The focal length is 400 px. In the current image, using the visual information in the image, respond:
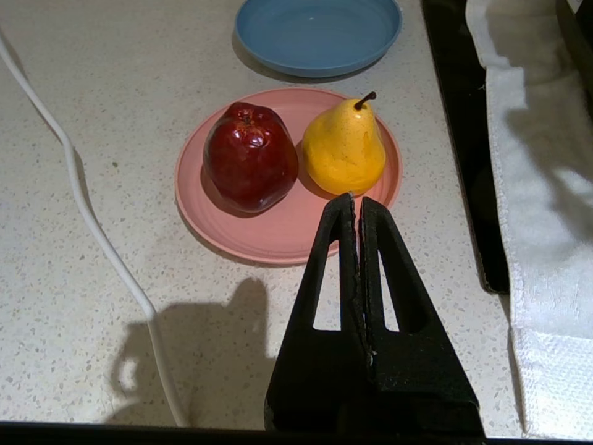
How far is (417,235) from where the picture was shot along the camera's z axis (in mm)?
343

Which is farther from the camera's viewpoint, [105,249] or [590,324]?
[105,249]

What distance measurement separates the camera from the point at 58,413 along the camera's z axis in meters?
0.281

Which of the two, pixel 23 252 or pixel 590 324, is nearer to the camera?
pixel 590 324

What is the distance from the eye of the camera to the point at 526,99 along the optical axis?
412 millimetres

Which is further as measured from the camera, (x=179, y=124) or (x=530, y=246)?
(x=179, y=124)

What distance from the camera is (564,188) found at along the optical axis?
0.352 meters

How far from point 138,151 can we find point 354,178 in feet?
0.733

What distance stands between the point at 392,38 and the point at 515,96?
0.503 ft

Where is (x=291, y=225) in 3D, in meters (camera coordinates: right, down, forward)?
(-0.004, 0.002, 0.349)

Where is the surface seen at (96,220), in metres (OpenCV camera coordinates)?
(-0.180, -0.002, 0.367)

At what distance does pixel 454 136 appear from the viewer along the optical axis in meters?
0.400

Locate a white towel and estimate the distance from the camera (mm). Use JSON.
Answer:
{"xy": [564, 235], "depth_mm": 327}

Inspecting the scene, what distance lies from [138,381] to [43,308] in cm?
10.4

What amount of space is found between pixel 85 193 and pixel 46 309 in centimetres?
11.3

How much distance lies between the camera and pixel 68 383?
0.292m

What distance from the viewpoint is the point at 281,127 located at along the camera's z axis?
0.313 m

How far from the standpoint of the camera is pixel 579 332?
0.936 ft
